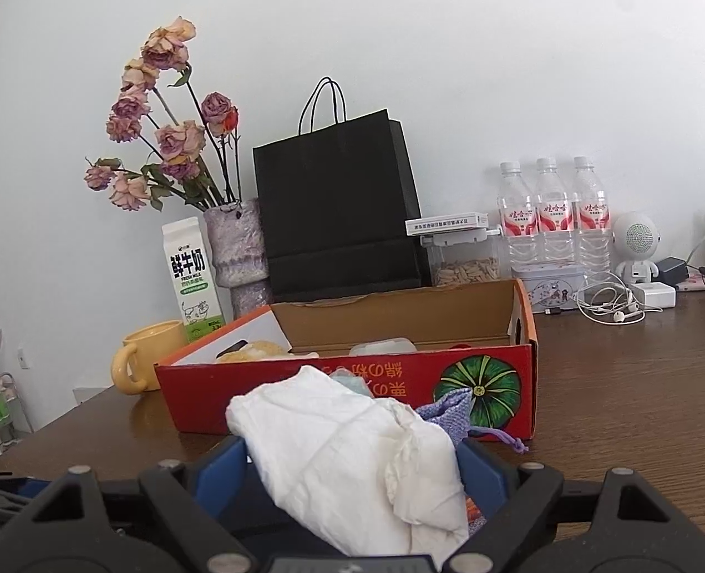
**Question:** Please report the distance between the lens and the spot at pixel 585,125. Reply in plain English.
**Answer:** Relative to the camera, the spot at pixel 585,125 sits at a depth of 58.2 centimeters.

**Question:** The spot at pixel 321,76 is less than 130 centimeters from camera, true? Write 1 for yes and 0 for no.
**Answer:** 1

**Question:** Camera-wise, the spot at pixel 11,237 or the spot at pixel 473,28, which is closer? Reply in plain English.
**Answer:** In this photo, of the spot at pixel 11,237 and the spot at pixel 473,28, the one closer to the camera is the spot at pixel 473,28.

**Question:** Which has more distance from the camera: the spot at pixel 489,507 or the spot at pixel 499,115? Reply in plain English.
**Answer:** Between the spot at pixel 489,507 and the spot at pixel 499,115, the one that lies farther from the camera is the spot at pixel 499,115.

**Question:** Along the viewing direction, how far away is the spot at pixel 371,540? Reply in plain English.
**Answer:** From the viewpoint of this photo, the spot at pixel 371,540 is 10.4 centimeters away.

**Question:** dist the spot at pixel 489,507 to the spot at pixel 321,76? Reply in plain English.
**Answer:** Going straight from the spot at pixel 489,507 to the spot at pixel 321,76 covers 77.5 centimeters.

